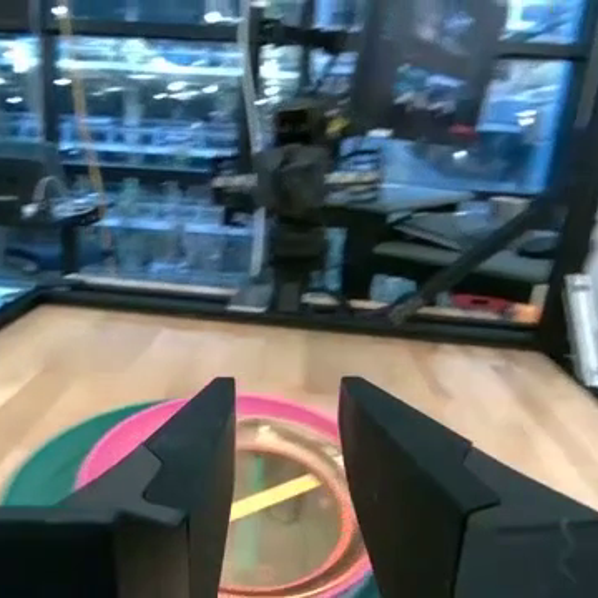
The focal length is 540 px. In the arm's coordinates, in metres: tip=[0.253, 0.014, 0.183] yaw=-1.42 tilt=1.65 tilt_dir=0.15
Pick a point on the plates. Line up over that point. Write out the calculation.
Plates: at (271, 497)
Where the gripper would land: below the picture
Gap right in the picture ≈ 0.025 m
Gap up in the picture ≈ 0.193 m
Picture right, in the arm's axes = (cos(yaw), sin(yaw)) = (cos(-1.42), sin(-1.42)) = (0.150, -0.989)
Picture up, in the arm's axes = (-sin(yaw), cos(yaw)) = (0.989, 0.150)
Move = gap right × picture right + gap up × picture up = 0.025 × (0.150, -0.989) + 0.193 × (0.989, 0.150) = (0.195, 0.004) m
Target = tip + move = (0.253, 0.014) + (0.195, 0.004) = (0.448, 0.018) m
Distance to move = √(0.195² + 0.004²) = 0.195 m
Lined up to begin with (within 0.02 m)? 0.195 ≥ 0.02, so no
